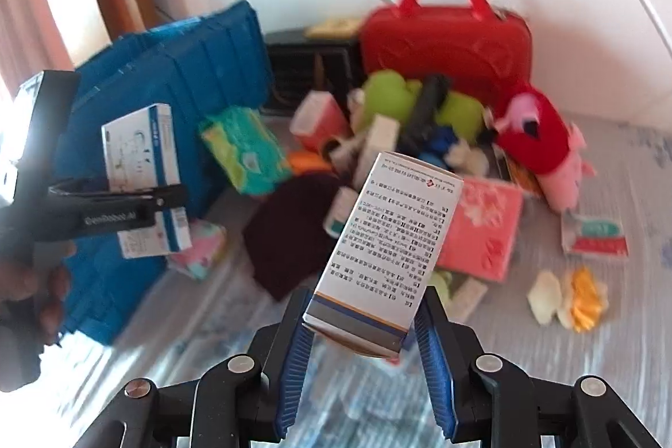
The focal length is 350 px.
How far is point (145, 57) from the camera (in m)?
0.378
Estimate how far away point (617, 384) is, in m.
0.296
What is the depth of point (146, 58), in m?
0.378
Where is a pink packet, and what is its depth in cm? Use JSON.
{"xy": [479, 243], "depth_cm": 40.2}
